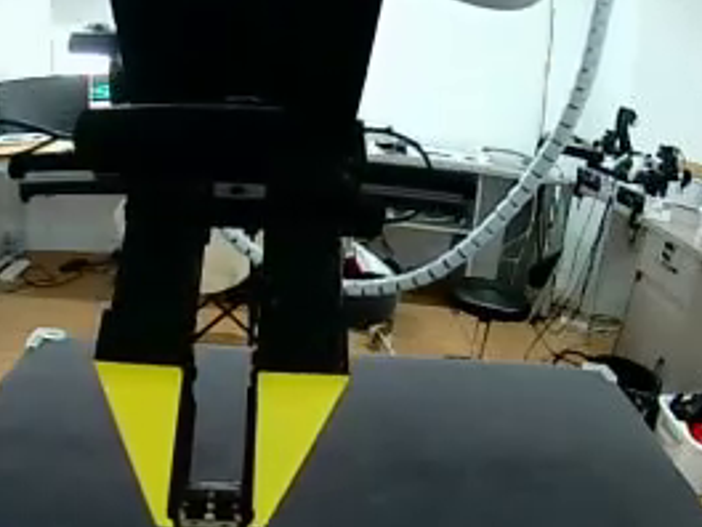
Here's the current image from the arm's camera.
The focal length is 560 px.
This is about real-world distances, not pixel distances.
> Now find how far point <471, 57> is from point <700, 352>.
1.86 m
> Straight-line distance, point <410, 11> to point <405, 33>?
0.12 m
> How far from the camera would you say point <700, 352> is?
1.67 m
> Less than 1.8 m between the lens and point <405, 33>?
nope
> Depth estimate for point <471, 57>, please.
2.81 m
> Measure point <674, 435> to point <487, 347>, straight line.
1.03 m
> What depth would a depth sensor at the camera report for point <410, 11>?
2.72 m
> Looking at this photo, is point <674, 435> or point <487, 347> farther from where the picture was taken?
point <487, 347>
